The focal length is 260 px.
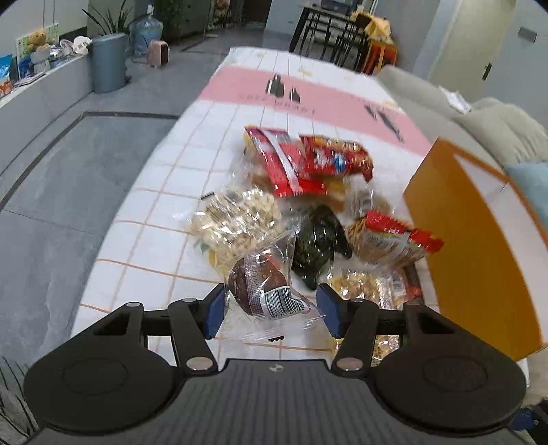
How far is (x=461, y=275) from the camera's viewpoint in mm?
225

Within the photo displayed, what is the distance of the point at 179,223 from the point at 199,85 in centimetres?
158.7

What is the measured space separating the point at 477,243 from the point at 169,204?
0.339 m

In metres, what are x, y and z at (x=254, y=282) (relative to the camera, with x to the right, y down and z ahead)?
(-0.013, 0.032, 0.149)

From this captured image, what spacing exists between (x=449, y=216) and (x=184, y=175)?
33.1 centimetres

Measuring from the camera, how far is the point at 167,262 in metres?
0.226

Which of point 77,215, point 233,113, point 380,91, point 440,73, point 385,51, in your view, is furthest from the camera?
point 385,51

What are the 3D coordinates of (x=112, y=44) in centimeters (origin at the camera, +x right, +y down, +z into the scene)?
(-100.9, -114.0, 101.9)

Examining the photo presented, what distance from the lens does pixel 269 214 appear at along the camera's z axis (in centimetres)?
23.9

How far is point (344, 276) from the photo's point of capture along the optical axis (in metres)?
0.222

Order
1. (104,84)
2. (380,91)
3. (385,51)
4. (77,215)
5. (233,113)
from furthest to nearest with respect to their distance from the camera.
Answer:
(385,51) → (104,84) → (380,91) → (77,215) → (233,113)

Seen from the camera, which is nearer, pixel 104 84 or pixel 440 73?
pixel 104 84

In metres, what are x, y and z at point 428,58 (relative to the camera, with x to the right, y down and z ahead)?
(1.569, -1.757, 1.846)

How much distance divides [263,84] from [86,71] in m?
1.490

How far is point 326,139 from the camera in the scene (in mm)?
328

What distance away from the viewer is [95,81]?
3.815ft

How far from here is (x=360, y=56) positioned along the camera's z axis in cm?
266.8

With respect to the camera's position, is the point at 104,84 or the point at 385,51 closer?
the point at 104,84

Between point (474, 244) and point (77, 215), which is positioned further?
point (77, 215)

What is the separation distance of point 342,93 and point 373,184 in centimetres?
42.5

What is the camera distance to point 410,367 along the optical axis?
5.2 centimetres

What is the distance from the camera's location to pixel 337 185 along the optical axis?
11.48 inches

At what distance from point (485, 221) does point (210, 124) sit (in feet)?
1.352
